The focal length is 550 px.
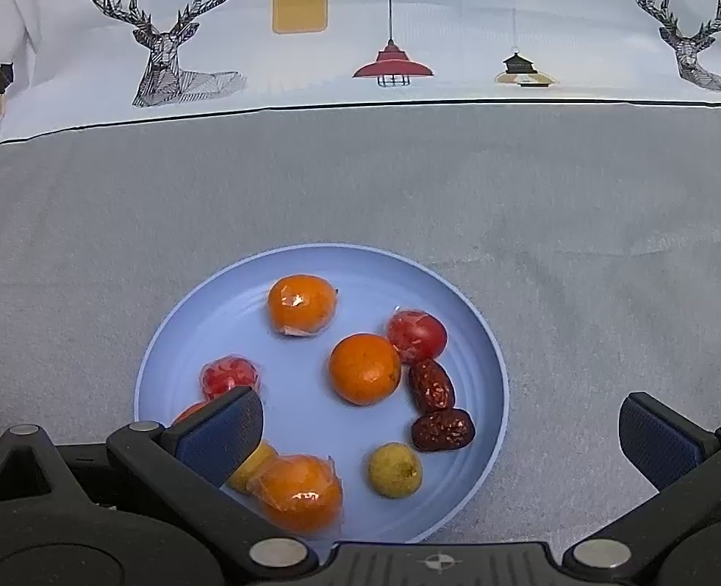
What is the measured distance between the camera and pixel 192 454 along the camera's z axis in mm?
104

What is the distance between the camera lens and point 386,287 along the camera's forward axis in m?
0.34

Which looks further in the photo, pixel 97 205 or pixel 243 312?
pixel 97 205

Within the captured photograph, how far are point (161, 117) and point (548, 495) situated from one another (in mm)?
479

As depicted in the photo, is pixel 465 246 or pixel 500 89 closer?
pixel 465 246

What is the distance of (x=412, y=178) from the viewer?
428 millimetres

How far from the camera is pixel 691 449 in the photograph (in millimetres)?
84

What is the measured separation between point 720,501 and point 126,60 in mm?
661

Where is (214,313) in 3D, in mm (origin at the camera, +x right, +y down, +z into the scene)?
(-91, 13, 336)

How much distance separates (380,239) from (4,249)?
320mm

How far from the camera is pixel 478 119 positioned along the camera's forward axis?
0.48 meters

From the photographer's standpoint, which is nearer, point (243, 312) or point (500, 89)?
point (243, 312)

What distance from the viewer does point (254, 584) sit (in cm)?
5.5

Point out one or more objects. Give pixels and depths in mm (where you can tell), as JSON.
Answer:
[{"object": "pale blue plate", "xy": [476, 330], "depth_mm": 306}, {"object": "white printed cloth band", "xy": [388, 14]}]

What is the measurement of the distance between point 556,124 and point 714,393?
296 millimetres

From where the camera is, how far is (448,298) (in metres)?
0.32

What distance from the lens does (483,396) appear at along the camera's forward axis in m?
0.29

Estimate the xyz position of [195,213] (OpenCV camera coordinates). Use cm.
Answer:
(-13.1, -6.0, 41.5)
